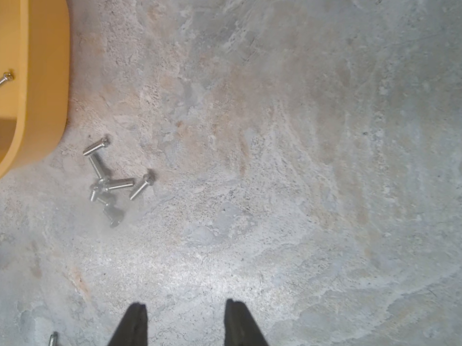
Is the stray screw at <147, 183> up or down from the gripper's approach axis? down
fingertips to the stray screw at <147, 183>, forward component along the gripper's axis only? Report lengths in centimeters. 14.3 cm
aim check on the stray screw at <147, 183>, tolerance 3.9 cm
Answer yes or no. no
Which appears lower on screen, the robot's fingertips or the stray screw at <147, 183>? the robot's fingertips
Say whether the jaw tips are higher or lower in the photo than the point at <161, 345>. higher
